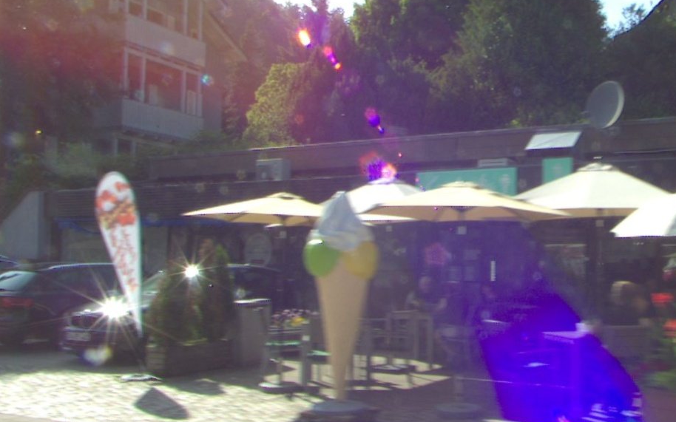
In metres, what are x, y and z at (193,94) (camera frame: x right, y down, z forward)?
(-6.43, -5.15, 35.37)

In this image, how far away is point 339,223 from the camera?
263 inches

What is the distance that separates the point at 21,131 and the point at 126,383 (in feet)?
58.3

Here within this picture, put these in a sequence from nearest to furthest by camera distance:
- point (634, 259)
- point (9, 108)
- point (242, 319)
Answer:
1. point (242, 319)
2. point (634, 259)
3. point (9, 108)

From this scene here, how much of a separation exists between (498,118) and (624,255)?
35.6 ft

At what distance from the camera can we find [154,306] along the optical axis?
33.0 ft

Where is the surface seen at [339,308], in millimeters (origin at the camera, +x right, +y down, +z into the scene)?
(28, 856, 6651)

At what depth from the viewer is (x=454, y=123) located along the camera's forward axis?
98.4ft

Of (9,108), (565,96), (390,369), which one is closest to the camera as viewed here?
(390,369)

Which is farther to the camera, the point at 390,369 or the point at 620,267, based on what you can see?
the point at 620,267

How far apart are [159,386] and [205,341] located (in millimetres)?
1425

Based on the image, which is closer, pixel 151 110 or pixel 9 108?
pixel 9 108

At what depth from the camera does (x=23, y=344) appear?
1378cm

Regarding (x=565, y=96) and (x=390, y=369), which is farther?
(x=565, y=96)

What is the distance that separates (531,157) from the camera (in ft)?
49.0

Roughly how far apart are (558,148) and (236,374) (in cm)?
832

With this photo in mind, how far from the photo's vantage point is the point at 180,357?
9911mm

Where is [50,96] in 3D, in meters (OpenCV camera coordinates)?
(-9.25, -3.60, 26.12)

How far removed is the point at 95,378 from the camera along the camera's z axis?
9.72 m

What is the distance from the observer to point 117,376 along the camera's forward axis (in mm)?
9745

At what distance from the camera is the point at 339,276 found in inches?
260

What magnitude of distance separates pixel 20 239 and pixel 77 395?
42.6 ft

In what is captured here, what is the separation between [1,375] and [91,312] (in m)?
1.49
